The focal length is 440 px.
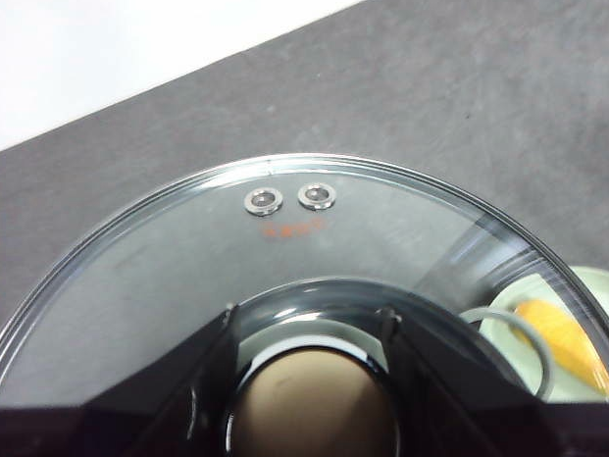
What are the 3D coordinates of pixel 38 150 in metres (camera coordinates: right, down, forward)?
(-0.347, -0.102, 0.591)

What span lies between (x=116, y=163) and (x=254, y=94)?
205 millimetres

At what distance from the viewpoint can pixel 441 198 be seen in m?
0.186

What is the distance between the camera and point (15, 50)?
0.507m

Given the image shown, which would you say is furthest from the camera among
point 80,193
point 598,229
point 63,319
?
point 80,193

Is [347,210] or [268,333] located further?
[347,210]

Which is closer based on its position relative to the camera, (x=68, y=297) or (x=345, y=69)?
(x=68, y=297)

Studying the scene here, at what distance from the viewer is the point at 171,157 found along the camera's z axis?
568mm

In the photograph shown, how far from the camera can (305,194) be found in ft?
0.620

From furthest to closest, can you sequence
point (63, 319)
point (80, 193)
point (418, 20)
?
point (418, 20) → point (80, 193) → point (63, 319)

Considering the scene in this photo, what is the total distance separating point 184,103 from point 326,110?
0.645 ft

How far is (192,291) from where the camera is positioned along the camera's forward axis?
17.4 cm

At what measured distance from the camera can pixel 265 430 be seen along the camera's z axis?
0.093m

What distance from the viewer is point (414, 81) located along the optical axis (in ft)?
2.023

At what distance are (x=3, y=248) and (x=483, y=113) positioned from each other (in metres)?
0.600

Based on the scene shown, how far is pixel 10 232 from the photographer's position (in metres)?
0.521

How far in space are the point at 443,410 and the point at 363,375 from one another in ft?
0.059

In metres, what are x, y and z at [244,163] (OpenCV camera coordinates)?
(-0.026, -0.028, 0.191)

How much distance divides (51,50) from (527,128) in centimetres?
58.1

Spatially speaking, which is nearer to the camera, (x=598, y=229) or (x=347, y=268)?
(x=347, y=268)

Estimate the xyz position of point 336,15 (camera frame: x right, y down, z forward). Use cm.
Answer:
(5.2, -34.1, 71.4)

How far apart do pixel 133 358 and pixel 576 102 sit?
620 millimetres

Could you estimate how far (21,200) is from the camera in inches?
21.48
